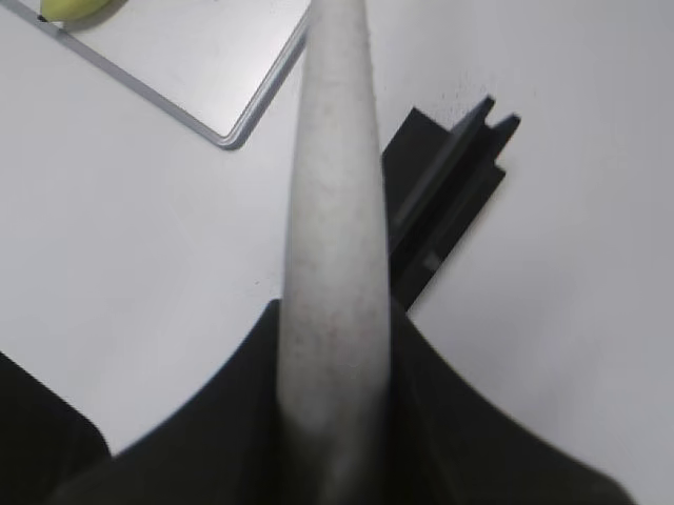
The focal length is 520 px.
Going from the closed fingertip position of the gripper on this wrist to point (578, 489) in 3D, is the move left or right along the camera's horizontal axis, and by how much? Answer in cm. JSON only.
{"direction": "right", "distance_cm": 2.7}

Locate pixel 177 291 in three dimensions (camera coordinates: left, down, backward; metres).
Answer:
(0.116, 0.042, -0.372)

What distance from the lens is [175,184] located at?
0.368 m

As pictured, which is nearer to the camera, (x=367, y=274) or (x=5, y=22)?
(x=367, y=274)

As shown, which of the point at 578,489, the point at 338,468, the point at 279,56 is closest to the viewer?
the point at 578,489

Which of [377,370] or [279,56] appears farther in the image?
[279,56]

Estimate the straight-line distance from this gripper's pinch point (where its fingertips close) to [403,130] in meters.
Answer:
0.253

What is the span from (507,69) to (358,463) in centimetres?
32.6

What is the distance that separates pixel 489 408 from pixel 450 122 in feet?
0.990

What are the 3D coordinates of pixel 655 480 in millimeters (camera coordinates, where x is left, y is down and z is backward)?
(-220, 172, -360)

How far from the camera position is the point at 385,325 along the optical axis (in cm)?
9.3

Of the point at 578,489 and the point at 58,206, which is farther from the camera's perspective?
the point at 58,206

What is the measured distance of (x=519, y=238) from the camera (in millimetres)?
356

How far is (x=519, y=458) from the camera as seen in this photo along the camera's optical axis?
0.206 feet

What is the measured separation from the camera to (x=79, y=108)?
1.212 feet

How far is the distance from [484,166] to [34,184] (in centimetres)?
31.7

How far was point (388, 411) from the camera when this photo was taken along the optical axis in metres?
0.091

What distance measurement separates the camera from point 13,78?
37.1 cm

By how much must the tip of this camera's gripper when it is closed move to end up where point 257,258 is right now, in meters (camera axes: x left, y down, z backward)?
(0.057, -0.008, -0.246)

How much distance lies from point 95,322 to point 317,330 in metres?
0.341

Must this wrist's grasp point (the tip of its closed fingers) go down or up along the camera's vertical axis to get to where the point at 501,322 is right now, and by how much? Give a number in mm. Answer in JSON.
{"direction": "down", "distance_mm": 36}

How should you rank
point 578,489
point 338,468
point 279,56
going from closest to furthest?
point 578,489 → point 338,468 → point 279,56

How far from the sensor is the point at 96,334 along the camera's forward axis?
37.7cm

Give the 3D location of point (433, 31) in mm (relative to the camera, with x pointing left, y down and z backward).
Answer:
(-64, -138, -352)

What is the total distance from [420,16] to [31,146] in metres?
0.289

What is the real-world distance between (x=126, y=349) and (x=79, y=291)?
0.177 feet

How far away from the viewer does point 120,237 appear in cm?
37.2
